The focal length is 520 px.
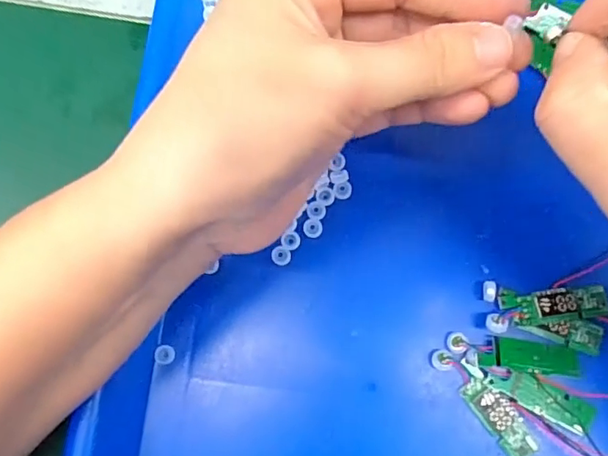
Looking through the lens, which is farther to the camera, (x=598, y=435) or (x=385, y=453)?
(x=385, y=453)

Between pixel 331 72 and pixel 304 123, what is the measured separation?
0.01 meters

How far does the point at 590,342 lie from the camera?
0.20m

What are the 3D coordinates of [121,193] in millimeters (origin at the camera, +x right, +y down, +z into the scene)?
(-48, -9, 137)

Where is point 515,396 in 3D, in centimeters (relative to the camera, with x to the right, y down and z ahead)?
(8.2, 6.5, 20.0)

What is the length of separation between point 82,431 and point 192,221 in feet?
0.33

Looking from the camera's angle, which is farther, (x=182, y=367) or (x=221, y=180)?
(x=182, y=367)

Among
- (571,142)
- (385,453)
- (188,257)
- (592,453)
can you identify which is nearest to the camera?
(571,142)

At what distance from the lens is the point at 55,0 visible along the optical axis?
0.26 meters

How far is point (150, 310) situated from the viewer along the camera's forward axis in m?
0.17

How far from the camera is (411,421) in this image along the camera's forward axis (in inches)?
9.00

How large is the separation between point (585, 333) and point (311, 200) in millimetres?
122

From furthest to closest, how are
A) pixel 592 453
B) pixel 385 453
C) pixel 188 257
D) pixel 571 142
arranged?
pixel 385 453 > pixel 592 453 > pixel 188 257 > pixel 571 142

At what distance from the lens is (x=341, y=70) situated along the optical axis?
13.3cm

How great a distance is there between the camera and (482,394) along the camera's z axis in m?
0.20

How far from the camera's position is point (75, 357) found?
0.15m

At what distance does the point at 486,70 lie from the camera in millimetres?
149

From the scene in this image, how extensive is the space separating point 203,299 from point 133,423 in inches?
2.13

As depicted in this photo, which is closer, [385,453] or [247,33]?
[247,33]

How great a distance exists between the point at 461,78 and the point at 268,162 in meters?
0.06

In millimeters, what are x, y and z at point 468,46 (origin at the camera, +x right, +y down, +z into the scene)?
(46, -51, 145)

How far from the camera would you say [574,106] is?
0.424 feet
